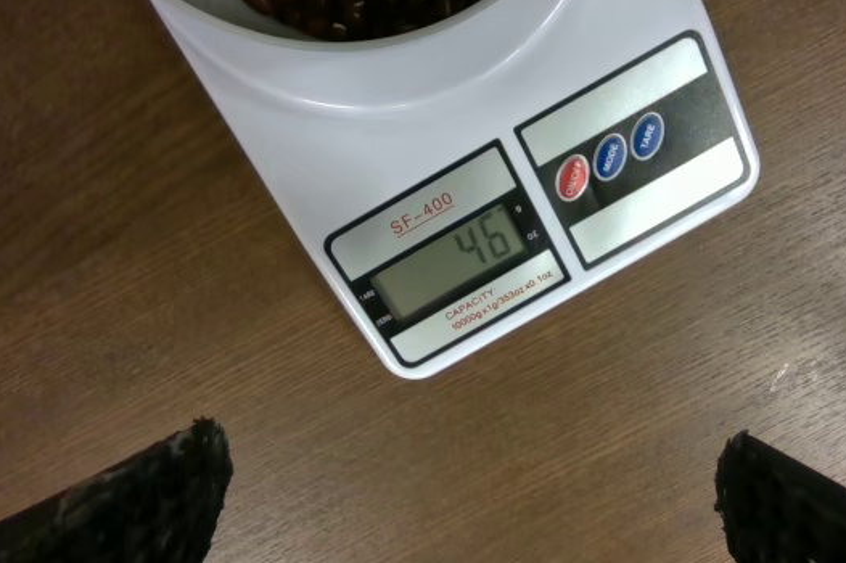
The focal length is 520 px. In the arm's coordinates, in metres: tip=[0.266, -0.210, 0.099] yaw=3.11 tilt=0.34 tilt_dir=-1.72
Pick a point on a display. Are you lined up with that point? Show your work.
Display: at (468, 258)
Spot straight below the gripper: (470, 338)
Gap right in the image: about -0.001 m
Gap up in the image: about 0.029 m
Image right, in the arm's axes = (cos(yaw), sin(yaw)) = (cos(3.11), sin(3.11)) = (-1.000, 0.032)
Image up, in the arm's axes = (-sin(yaw), cos(yaw)) = (-0.032, -1.000)
Move = gap right * image right + gap up * image up = -0.001 * (-1.000, 0.032) + 0.029 * (-0.032, -1.000) = (0.000, -0.029) m
Goal = tip + move = (0.266, -0.210) + (0.000, -0.029) = (0.266, -0.239) m
Length of the move = sqrt(0.000^2 + (-0.029)^2) = 0.029 m
Lined up (within 0.02 m)? 0.029 >= 0.02, so no
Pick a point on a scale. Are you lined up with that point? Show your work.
Scale: at (451, 211)
Spot straight below the gripper: (470, 338)
Gap right in the image: about -0.007 m
Gap up in the image: about 0.045 m
Image right, in the arm's axes = (cos(yaw), sin(yaw)) = (cos(3.11), sin(3.11)) = (-1.000, 0.032)
Image up, in the arm's axes = (-sin(yaw), cos(yaw)) = (-0.032, -1.000)
Move = gap right * image right + gap up * image up = -0.007 * (-1.000, 0.032) + 0.045 * (-0.032, -1.000) = (0.006, -0.045) m
Goal = tip + move = (0.266, -0.210) + (0.006, -0.045) = (0.272, -0.255) m
Length of the move = sqrt(0.006^2 + (-0.045)^2) = 0.045 m
Lined up (within 0.02 m)? 0.045 >= 0.02, so no
